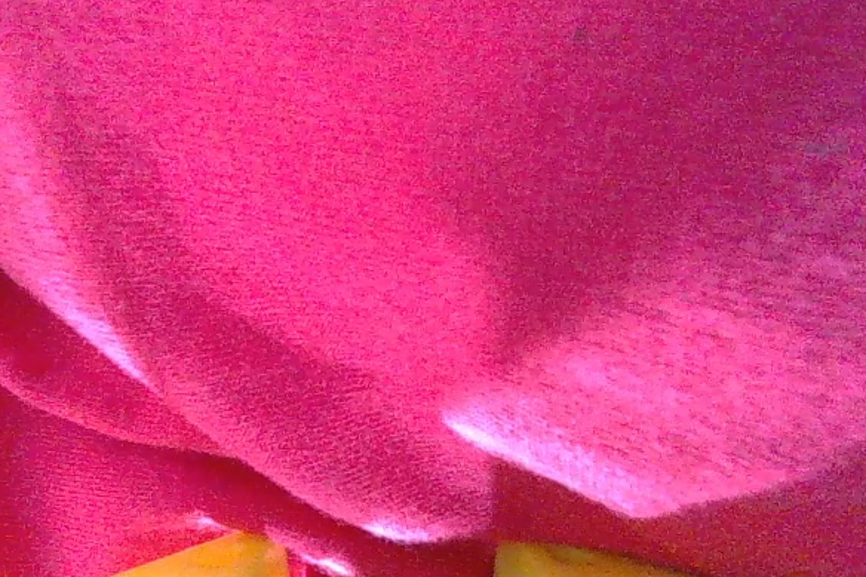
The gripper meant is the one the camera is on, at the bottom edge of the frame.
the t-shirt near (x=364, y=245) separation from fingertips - 2.1 in.
